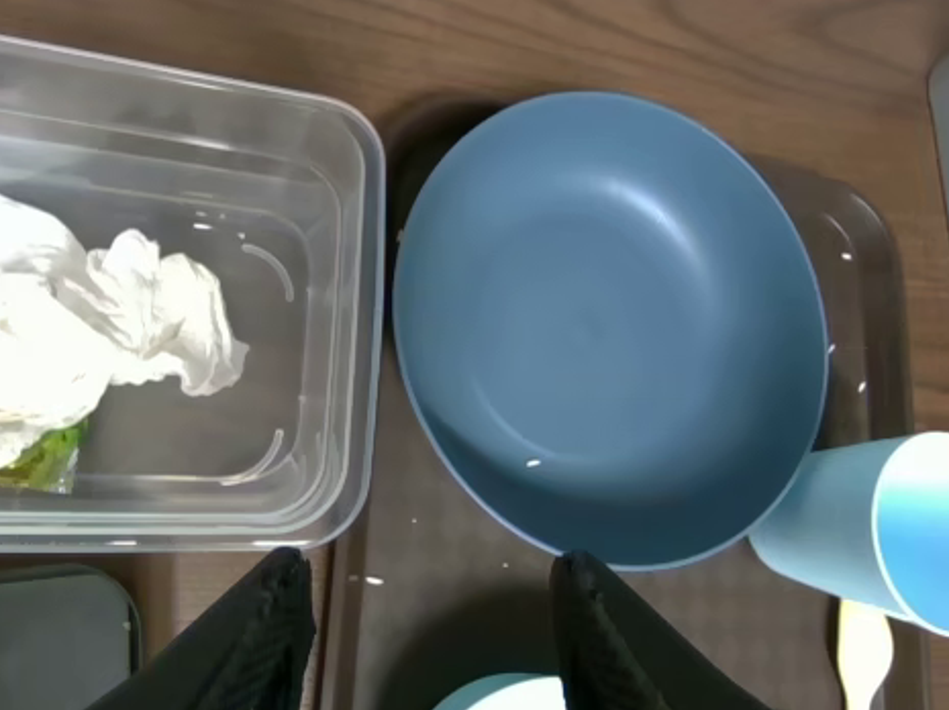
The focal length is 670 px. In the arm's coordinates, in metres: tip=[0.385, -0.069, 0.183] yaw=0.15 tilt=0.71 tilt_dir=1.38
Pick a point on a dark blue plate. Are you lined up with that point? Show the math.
Dark blue plate: pixel (609, 307)
Spot straight below the gripper: (332, 539)
Error right in the image ≈ 0.144 m
Error up in the image ≈ 0.103 m
Image right, in the arm's axes = (cos(yaw), sin(yaw)) = (cos(0.15), sin(0.15)) = (0.989, 0.149)
Image up, in the arm's axes = (-sin(yaw), cos(yaw)) = (-0.149, 0.989)
Move = error right × image right + error up × image up = 0.144 × (0.989, 0.149) + 0.103 × (-0.149, 0.989) = (0.127, 0.123) m
Target = tip + move = (0.385, -0.069) + (0.127, 0.123) = (0.512, 0.054) m
Distance to move = √(0.127² + 0.123²) = 0.177 m
Lined up (within 0.02 m)? 0.177 ≥ 0.02, so no
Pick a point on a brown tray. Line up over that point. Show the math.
Brown tray: pixel (439, 613)
Spot straight below the gripper: (332, 539)
Error right in the image ≈ 0.062 m
Error up in the image ≈ -0.038 m
Image right, in the arm's axes = (cos(yaw), sin(yaw)) = (cos(0.15), sin(0.15)) = (0.989, 0.149)
Image up, in the arm's axes = (-sin(yaw), cos(yaw)) = (-0.149, 0.989)
Move = error right × image right + error up × image up = 0.062 × (0.989, 0.149) + (-0.038) × (-0.149, 0.989) = (0.067, -0.028) m
Target = tip + move = (0.385, -0.069) + (0.067, -0.028) = (0.452, -0.097) m
Distance to move = √(0.067² + (-0.028)²) = 0.073 m
Lined up before the move (within 0.02 m)? 0.073 ≥ 0.02, so no
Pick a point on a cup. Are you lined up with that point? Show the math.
Cup: pixel (894, 529)
Spot straight below the gripper: (332, 539)
Error right in the image ≈ 0.265 m
Error up in the image ≈ -0.002 m
Image right, in the arm's axes = (cos(yaw), sin(yaw)) = (cos(0.15), sin(0.15)) = (0.989, 0.149)
Image up, in the arm's axes = (-sin(yaw), cos(yaw)) = (-0.149, 0.989)
Move = error right × image right + error up × image up = 0.265 × (0.989, 0.149) + (-0.002) × (-0.149, 0.989) = (0.262, 0.038) m
Target = tip + move = (0.385, -0.069) + (0.262, 0.038) = (0.647, -0.031) m
Distance to move = √(0.262² + 0.038²) = 0.265 m
Lined up (within 0.02 m)? 0.265 ≥ 0.02, so no
